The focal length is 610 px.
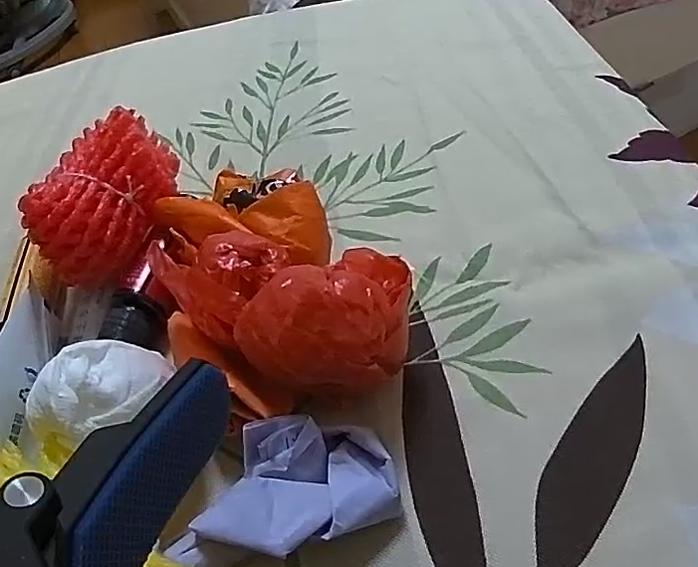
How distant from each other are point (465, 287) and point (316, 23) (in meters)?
0.255

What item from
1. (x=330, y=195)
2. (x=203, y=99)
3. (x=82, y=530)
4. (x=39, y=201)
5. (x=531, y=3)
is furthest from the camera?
(x=531, y=3)

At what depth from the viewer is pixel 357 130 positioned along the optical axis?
0.970ft

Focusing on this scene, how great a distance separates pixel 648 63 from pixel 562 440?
3.213 feet

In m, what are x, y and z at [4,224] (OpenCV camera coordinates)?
(-0.184, -0.023, 0.287)

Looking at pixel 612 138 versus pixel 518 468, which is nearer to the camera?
pixel 518 468

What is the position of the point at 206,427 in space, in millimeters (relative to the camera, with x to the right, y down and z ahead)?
(-28, 28, 113)

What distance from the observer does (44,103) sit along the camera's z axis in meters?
0.374

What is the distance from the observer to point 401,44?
1.160 ft

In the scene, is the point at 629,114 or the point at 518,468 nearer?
the point at 518,468

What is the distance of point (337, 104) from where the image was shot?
0.314 m

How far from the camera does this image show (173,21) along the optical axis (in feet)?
6.580

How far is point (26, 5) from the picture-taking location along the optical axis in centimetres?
202.1

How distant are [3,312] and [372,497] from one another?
0.508 feet

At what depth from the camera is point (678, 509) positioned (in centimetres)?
15.3

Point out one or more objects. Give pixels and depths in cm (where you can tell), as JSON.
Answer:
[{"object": "red foam net", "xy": [97, 193]}, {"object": "crumpled lilac paper", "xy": [302, 481], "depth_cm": 16.0}, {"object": "white wad", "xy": [94, 382], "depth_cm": 15.2}, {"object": "leaf-print cloth", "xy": [561, 158], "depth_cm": 26.3}]

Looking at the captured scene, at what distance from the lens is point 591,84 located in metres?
0.305

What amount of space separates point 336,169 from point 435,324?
0.328ft
